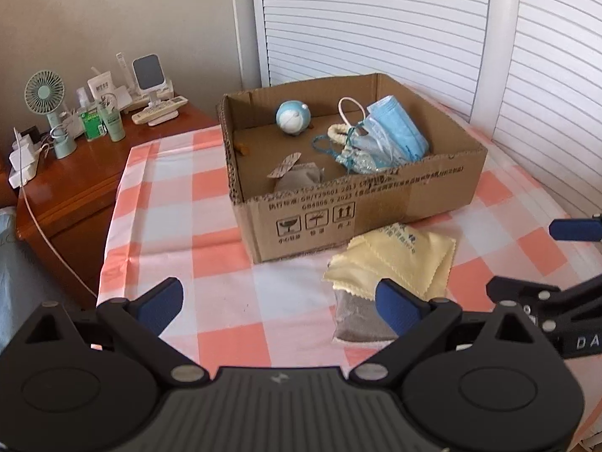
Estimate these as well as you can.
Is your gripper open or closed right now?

My gripper is open, with a wide gap between its two fingers.

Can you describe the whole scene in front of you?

An open cardboard box holding a blue-and-white ball-like item, a blue face mask and some other small things sits on a pink-and-white checked cloth. A yellow item lies on top of a greyish one in front of the box, near my gripper. To the left is reddish-brown wooden furniture with a small fan and other small items on it, and white louvered panels stand behind.

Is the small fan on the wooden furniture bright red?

No, the small fan is pale green.

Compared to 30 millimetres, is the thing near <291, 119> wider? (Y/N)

Y

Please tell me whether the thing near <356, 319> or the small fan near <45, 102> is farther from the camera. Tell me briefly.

The more distant is the small fan.

